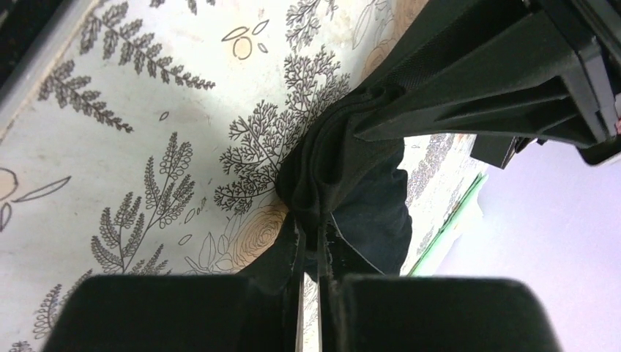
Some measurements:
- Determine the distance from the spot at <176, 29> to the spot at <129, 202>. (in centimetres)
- 5.2 centimetres
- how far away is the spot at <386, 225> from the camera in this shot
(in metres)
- 0.193 metres
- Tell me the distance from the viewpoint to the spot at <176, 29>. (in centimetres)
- 8.5 centimetres
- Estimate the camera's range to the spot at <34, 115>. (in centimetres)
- 7.0 centimetres
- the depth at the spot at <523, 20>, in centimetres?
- 10.0 centimetres
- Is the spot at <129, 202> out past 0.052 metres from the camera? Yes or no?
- yes
